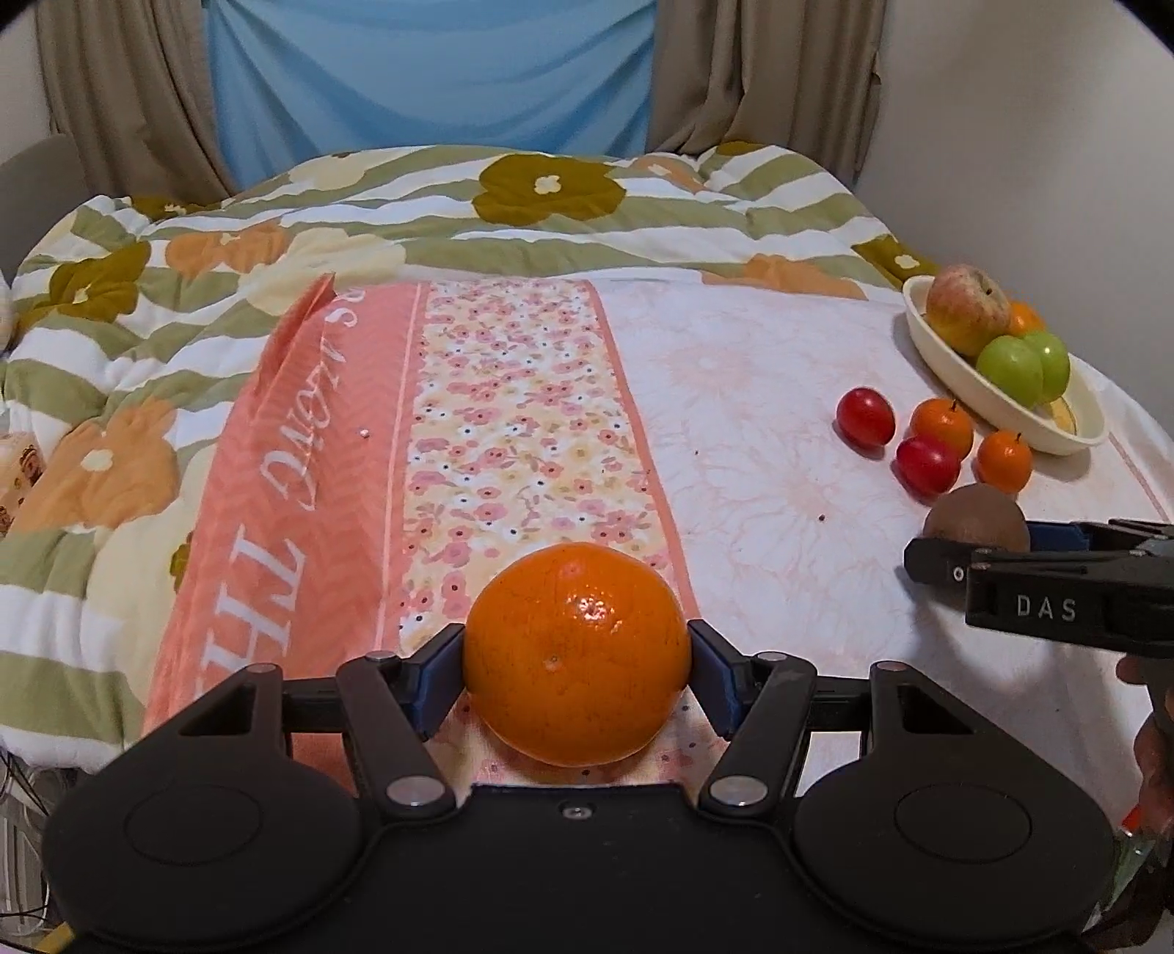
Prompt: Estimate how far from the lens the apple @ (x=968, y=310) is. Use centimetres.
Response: 29.1

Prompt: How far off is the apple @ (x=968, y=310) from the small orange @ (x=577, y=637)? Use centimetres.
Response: 36.1

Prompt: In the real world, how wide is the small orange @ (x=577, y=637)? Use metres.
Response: 0.057

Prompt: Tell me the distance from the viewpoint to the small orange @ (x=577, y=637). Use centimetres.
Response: 12.3

